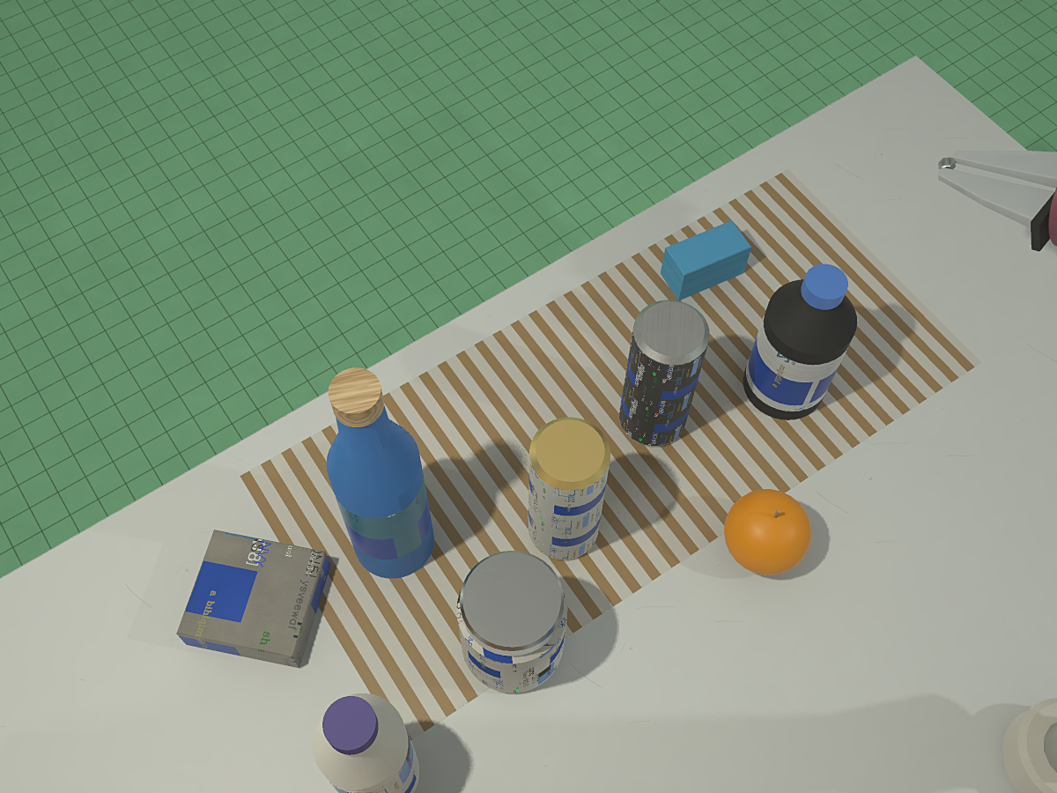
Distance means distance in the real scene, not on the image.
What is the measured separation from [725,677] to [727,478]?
154 mm

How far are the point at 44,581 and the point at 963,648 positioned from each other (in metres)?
0.67

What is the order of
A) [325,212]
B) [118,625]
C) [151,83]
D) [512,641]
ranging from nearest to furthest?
1. [512,641]
2. [118,625]
3. [325,212]
4. [151,83]

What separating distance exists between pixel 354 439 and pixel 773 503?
313 millimetres

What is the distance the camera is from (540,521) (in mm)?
785

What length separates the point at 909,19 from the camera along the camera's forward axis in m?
2.02

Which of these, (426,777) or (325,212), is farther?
(325,212)

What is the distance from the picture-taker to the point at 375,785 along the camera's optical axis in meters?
0.66

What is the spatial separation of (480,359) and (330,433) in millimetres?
135

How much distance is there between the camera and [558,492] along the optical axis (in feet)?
2.39

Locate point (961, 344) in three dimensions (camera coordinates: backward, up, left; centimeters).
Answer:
(-92.9, 4.3, -35.8)

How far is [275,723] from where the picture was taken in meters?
0.78

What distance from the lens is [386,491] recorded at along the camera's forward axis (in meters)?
0.70

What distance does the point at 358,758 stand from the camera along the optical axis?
64.1 centimetres

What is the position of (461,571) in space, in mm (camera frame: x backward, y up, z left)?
(-830, -129, 50)

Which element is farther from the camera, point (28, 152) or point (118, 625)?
point (28, 152)

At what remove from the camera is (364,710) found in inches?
24.93
